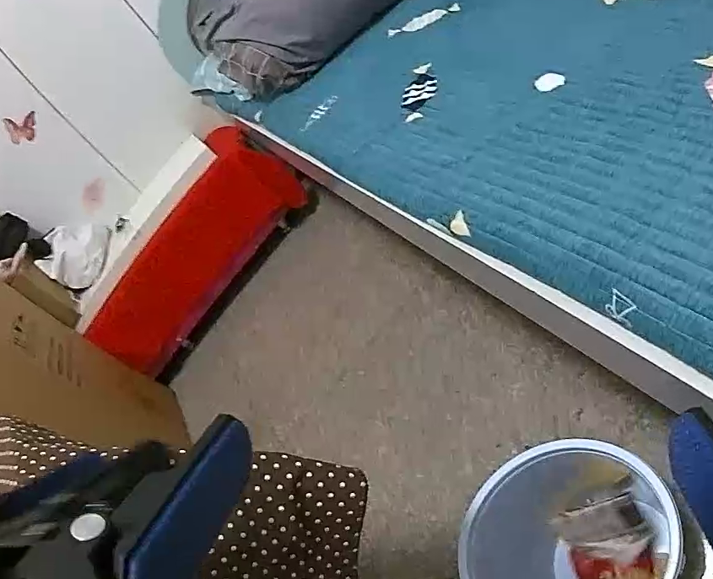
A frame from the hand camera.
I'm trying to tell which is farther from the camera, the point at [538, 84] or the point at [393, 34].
the point at [393, 34]

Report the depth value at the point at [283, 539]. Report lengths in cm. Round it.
around 35 cm

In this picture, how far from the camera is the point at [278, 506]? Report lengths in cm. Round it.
around 36 cm

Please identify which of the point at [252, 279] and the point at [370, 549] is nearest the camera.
the point at [370, 549]

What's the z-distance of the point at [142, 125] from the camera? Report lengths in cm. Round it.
around 160 cm

